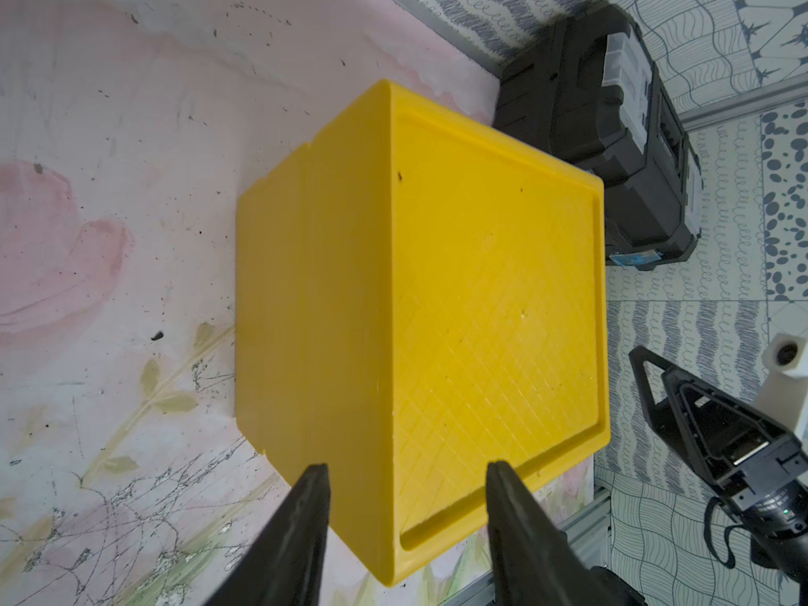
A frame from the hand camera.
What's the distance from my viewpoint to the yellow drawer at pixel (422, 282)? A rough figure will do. roughly 6 in
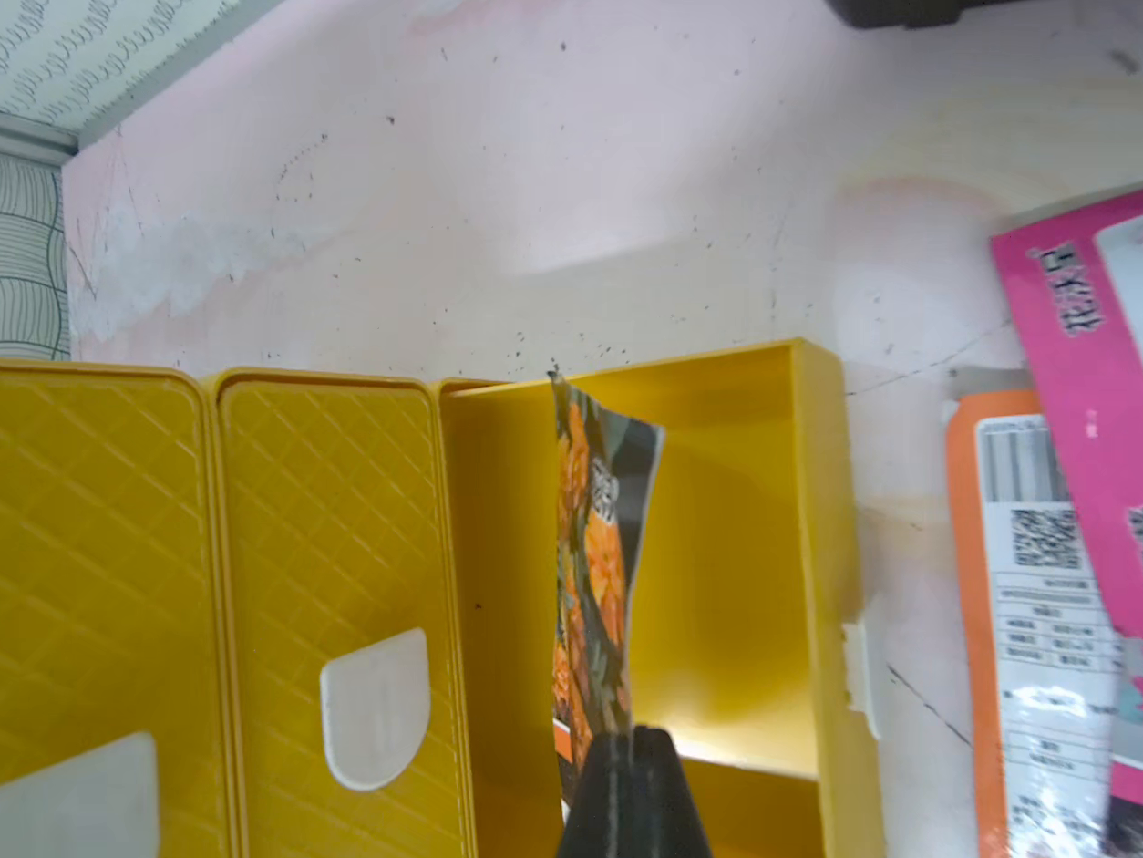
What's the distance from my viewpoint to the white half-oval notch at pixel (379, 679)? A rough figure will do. roughly 7 in
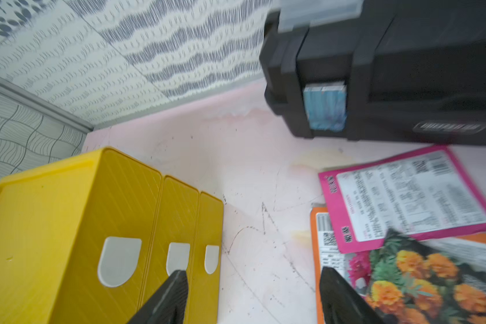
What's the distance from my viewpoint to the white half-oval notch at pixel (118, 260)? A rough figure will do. roughly 7 in
